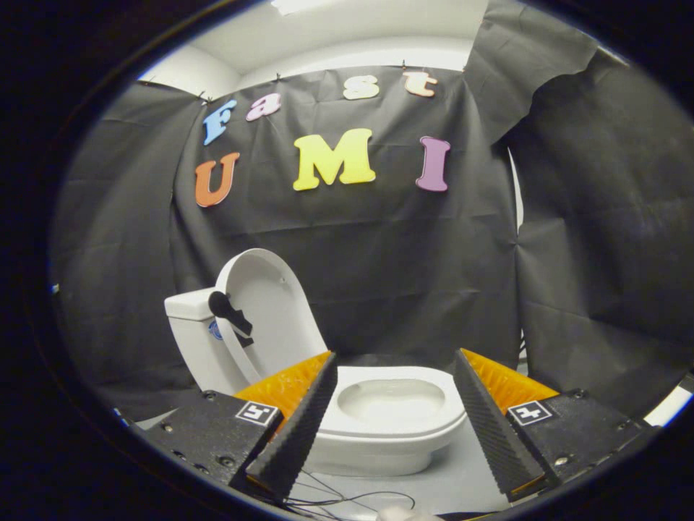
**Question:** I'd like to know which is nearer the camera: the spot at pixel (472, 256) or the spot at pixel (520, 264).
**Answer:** The spot at pixel (520, 264)

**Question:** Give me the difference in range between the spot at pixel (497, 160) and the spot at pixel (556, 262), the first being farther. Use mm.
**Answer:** 254 mm

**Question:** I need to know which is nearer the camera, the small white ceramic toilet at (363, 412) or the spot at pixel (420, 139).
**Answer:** The small white ceramic toilet at (363, 412)

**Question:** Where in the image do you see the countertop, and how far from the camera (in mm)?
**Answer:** I can't tell, because I don't see any countertop.

